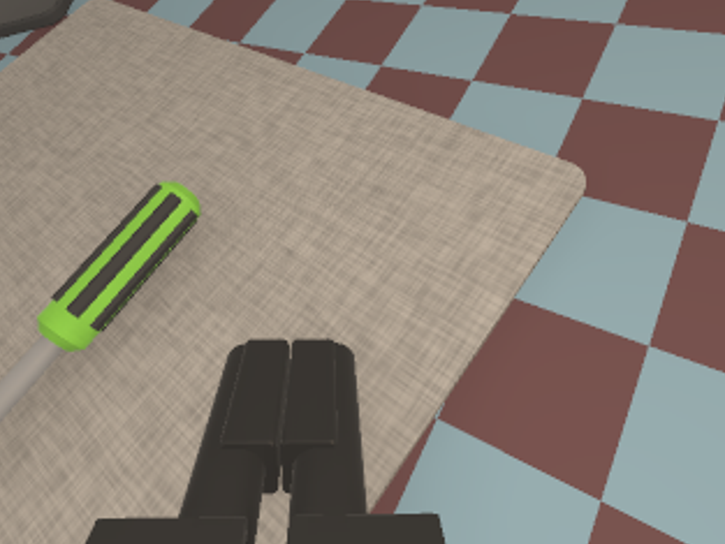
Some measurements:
Question: how much further is the point at (418, 105) than the screwdriver at (84, 306) from the cam
Answer in a sentence.
Answer: Along the viewing axis, the point at (418, 105) lies beyond the screwdriver at (84, 306) by 3.4 centimeters.

Question: Find the depth of the point at (427, 517). Answer in a sentence.
Answer: From where the picture was taken, the point at (427, 517) is about 8.8 centimeters away.

Question: Range to the point at (455, 325)? Answer in a sentence.
Answer: Along the camera's viewing axis, the point at (455, 325) is 14.7 centimeters out.

Question: Estimate the true distance between the screwdriver at (84, 306) and the point at (31, 137). Answer in a sentence.
Answer: The distance of the screwdriver at (84, 306) from the point at (31, 137) is about 13.2 centimeters.

Question: I want to know how far the point at (299, 179) is from the camera. Answer in a sentence.
Answer: The camera is separated from the point at (299, 179) by 18.7 centimeters.

Question: Given the point at (652, 151) and the point at (31, 137), return the one farther from the camera. Answer in a sentence.
Answer: Between the point at (652, 151) and the point at (31, 137), the object deeper in the scene is the point at (31, 137).

Question: I want to know how far the point at (311, 146) is from the camera. Answer in a sentence.
Answer: The point at (311, 146) has a depth from the camera of 19.3 centimeters.

